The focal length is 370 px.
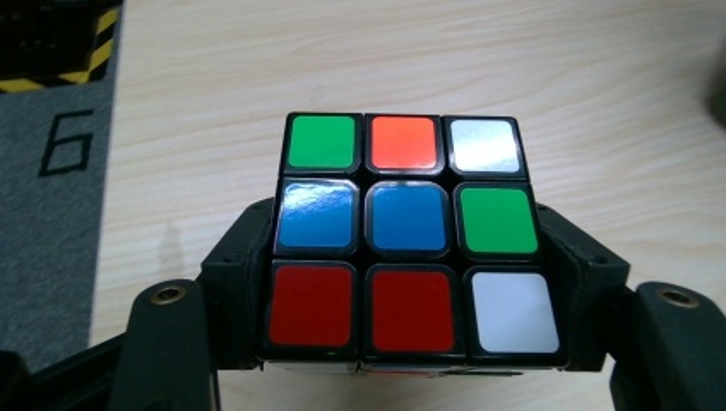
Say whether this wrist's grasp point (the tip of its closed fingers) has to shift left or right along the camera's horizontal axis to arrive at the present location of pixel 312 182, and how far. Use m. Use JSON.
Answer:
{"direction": "left", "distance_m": 0.022}

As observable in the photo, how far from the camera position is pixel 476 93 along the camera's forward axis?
0.712ft

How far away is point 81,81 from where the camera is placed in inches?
43.46

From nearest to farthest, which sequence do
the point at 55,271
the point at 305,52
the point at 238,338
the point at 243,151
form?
1. the point at 238,338
2. the point at 243,151
3. the point at 305,52
4. the point at 55,271

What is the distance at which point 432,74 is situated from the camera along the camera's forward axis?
223 millimetres

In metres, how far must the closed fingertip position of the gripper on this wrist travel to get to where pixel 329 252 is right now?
0.04

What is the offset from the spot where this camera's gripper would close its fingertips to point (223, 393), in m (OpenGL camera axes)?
(-0.062, -0.064, -0.025)

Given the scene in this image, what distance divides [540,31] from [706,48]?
0.358 feet

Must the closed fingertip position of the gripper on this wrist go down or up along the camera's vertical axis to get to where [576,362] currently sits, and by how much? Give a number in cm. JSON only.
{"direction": "down", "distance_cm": 2.4}

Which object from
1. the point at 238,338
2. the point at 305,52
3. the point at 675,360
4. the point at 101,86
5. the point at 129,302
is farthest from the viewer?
the point at 101,86

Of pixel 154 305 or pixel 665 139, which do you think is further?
pixel 665 139

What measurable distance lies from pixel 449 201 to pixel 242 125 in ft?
0.49

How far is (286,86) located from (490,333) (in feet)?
0.61

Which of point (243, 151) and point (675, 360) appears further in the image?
point (243, 151)

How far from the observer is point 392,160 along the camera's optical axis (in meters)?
0.09

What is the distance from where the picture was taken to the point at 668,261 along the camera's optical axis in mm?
168

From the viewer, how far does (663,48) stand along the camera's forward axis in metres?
0.24

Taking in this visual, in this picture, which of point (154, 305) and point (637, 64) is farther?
point (637, 64)

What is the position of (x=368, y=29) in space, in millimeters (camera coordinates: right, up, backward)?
(5, 115, -243)

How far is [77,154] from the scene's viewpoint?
3.189 feet

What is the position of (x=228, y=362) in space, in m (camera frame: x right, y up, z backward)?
(-0.026, -0.031, -0.073)

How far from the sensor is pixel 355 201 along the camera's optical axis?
8.3 cm

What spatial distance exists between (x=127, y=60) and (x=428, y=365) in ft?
0.81

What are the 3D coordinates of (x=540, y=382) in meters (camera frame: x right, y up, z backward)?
(0.069, -0.069, -0.142)

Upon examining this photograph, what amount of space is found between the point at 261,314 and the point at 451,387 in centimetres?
9.9

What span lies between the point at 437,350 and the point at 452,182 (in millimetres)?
38

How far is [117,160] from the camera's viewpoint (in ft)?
0.61
